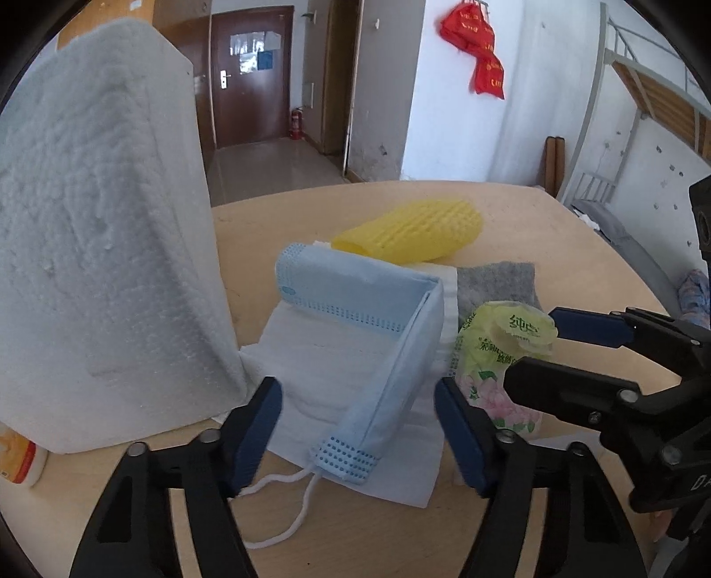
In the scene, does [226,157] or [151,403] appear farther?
[226,157]

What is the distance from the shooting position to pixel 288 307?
0.553ft

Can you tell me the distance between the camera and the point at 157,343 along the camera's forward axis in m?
0.071

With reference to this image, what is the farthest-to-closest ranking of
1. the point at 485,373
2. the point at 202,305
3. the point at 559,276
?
the point at 559,276 → the point at 485,373 → the point at 202,305

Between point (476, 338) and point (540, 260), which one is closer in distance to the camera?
point (476, 338)

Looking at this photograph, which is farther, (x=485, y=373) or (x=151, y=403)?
(x=485, y=373)

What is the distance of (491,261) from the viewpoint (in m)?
0.228

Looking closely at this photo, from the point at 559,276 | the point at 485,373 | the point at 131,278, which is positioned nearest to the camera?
the point at 131,278

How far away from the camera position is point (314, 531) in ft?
0.294

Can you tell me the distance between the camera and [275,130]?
293.5 cm

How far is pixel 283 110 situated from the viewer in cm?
276.3

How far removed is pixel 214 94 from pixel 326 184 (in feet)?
7.300

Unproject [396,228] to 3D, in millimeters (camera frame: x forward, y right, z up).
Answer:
(176, 26, 54)

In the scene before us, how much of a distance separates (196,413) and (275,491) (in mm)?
53

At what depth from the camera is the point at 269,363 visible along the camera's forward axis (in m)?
0.141

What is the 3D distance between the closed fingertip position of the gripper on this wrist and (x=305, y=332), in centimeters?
4.5

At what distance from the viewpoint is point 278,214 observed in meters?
0.251

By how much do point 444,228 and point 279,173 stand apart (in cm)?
237.8

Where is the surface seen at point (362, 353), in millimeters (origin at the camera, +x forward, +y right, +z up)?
(150, 3, -24)

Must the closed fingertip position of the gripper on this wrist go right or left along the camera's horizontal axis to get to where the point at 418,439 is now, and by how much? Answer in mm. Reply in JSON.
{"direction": "right", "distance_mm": 30}

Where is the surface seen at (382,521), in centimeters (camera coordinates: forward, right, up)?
(9.5, 1.1, -9.4)

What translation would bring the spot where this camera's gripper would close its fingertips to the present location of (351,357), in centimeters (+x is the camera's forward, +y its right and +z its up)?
(1.7, -0.3, 0.9)

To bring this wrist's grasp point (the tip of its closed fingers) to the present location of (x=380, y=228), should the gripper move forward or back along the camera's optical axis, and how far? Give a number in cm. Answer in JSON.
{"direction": "forward", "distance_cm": 4.4}

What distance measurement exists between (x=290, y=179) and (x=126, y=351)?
231.1 centimetres

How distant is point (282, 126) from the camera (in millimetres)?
2945

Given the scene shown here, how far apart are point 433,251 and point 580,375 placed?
0.144 m
